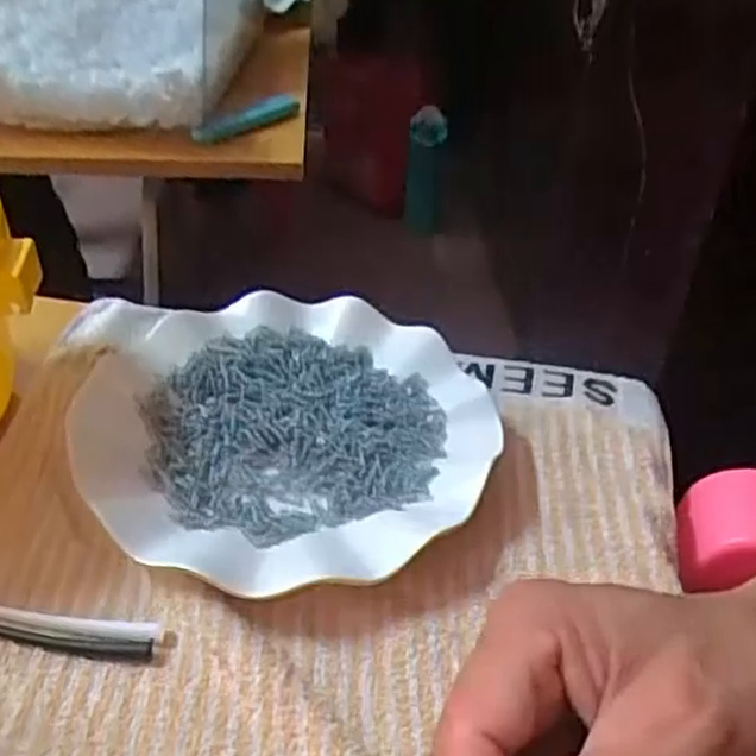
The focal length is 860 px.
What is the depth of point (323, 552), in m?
0.385
